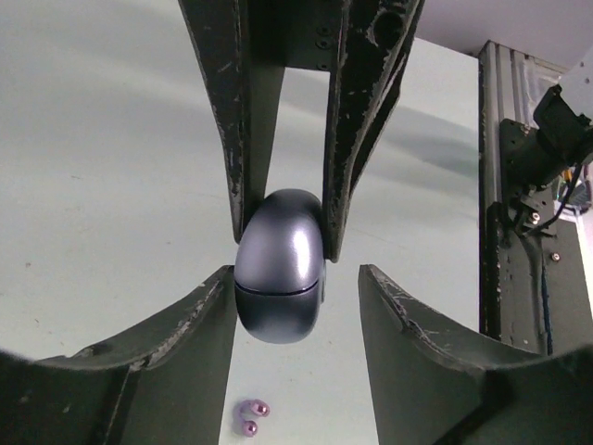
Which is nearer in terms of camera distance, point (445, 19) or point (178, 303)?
point (178, 303)

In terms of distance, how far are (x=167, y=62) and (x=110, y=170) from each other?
192 millimetres

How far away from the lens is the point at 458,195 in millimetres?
524

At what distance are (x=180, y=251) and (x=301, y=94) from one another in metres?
0.290

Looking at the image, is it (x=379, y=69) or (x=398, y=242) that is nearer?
(x=379, y=69)

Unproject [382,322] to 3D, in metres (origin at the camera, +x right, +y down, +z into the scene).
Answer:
(0.021, 0.025, 0.099)

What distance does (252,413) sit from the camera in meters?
0.345

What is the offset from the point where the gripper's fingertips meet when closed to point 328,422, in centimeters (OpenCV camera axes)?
(2.8, 15.9, 20.4)

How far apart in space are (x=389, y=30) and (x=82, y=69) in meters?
0.523

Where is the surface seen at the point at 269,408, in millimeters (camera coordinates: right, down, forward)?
(-23, 160, 343)

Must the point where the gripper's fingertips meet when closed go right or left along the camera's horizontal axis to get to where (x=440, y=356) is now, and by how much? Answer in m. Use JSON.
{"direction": "right", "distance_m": 0.024}

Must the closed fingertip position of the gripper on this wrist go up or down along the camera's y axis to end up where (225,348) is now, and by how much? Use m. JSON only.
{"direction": "down", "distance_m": 0.021}

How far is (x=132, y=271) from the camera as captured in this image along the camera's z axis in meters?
0.390

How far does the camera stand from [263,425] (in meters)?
0.342

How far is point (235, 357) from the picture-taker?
0.367 meters

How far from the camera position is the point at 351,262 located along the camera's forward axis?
0.441 m

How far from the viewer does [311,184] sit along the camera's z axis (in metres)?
0.486

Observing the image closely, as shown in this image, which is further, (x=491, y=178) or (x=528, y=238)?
(x=491, y=178)

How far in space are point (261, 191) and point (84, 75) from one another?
0.470m

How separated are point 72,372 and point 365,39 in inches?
3.92

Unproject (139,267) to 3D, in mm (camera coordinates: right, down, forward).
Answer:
(-154, 44, 392)

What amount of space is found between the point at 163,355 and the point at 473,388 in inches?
2.04

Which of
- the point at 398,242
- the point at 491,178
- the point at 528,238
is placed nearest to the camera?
the point at 398,242

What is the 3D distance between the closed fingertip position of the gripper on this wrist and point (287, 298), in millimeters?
31

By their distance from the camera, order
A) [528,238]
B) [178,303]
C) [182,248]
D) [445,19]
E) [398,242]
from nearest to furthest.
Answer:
[178,303]
[182,248]
[398,242]
[528,238]
[445,19]

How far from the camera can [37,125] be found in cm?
45.3

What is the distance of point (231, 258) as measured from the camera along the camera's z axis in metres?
0.417
